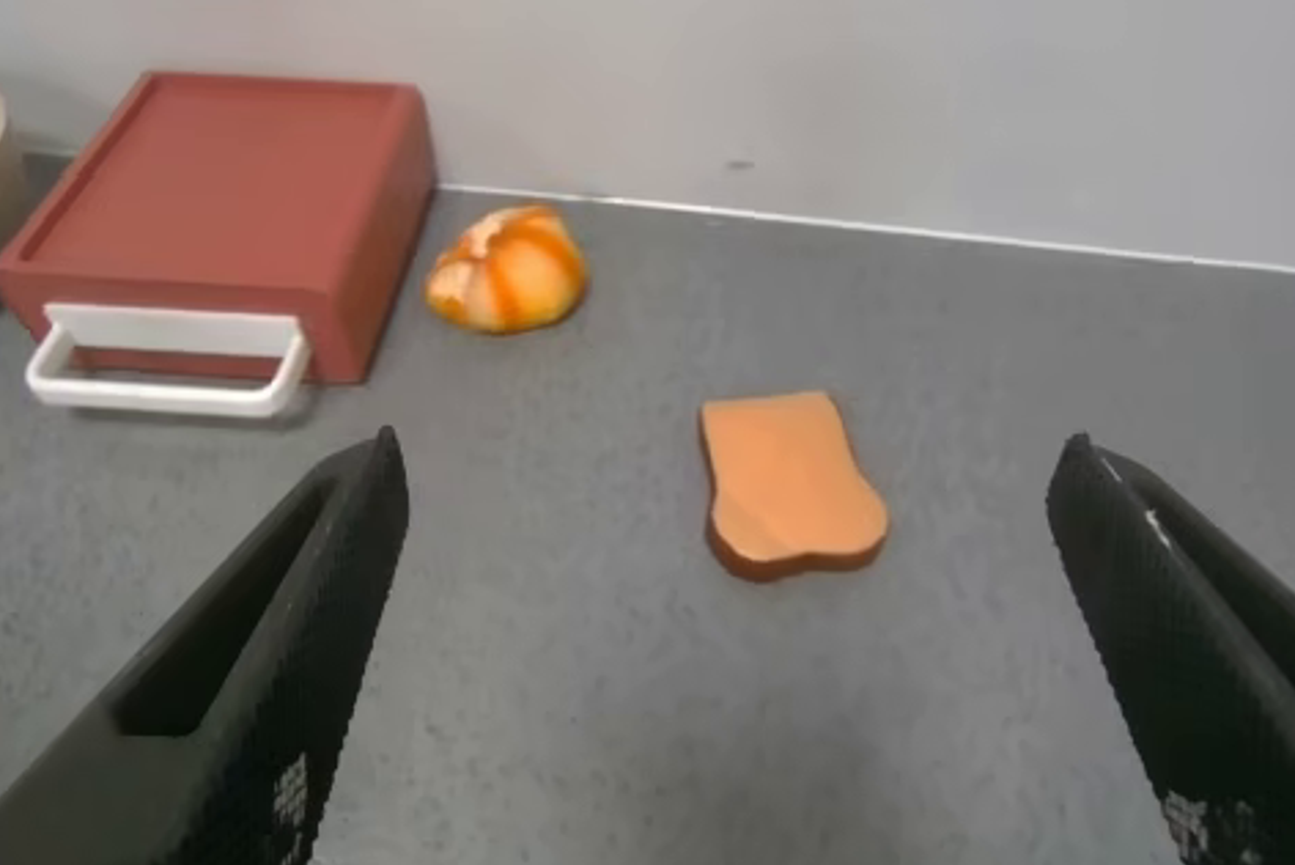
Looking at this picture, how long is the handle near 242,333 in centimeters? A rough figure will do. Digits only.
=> 15
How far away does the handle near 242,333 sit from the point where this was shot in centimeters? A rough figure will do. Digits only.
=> 51
